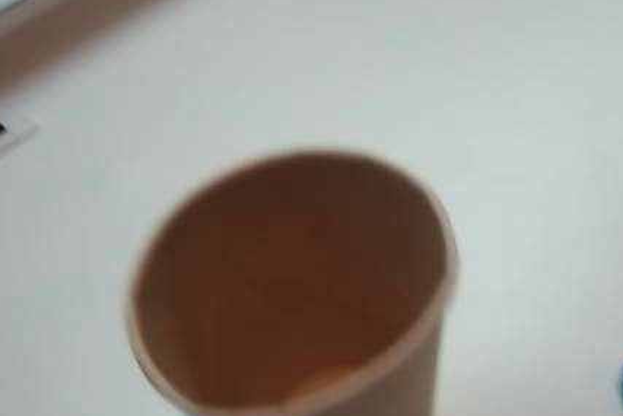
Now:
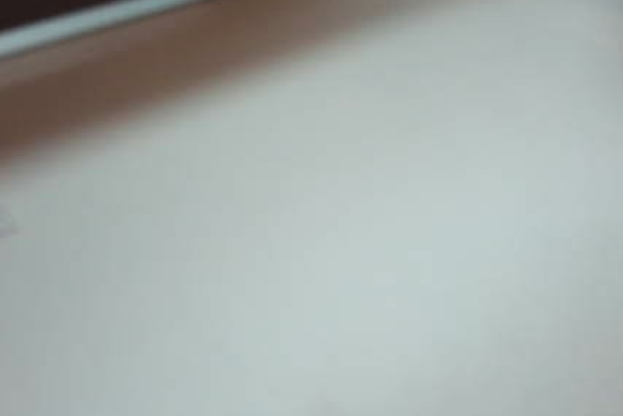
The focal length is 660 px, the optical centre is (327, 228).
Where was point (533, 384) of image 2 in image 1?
[537, 138]
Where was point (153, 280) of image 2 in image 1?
[166, 139]
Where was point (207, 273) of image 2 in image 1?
[214, 123]
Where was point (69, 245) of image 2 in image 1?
[88, 131]
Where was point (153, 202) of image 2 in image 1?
[156, 82]
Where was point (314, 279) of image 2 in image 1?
[313, 105]
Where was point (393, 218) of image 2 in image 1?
[382, 41]
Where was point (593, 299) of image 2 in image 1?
[591, 58]
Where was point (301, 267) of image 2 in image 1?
[300, 99]
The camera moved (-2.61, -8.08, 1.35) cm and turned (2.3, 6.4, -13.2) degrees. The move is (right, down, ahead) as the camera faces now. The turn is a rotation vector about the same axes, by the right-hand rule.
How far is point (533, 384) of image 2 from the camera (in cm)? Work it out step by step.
In image 1: (537, 138)
Lens distortion: small
Corrected for the turn = (537, 138) rotated by (-2.3, -6.4, 13.2) degrees = (470, 207)
Disparity in y = 207 - 384 = -177 px
Pixels from centre = 207 - 228 = -21 px
Depth = (focal length * move down - pixels from centre * move ahead) / disparity = (660 * (-8.08) - (-21) * 1.35) / (-177) = (-5332.8 - (-28.35)) / (-177) = -5304.45 / (-177) = 30.0 cm
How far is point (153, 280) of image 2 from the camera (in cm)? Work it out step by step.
In image 1: (166, 139)
Lens distortion: small
Corrected for the turn = (166, 139) rotated by (-2.3, -6.4, 13.2) degrees = (110, 119)
Disparity in y = 119 - 280 = -161 px
Pixels from centre = 119 - 228 = -109 px
Depth = (focal length * move down - pixels from centre * move ahead) / disparity = (660 * (-8.08) - (-109) * 1.35) / (-161) = (-5332.8 - (-147.15)) / (-161) = -5185.65 / (-161) = 32.2 cm
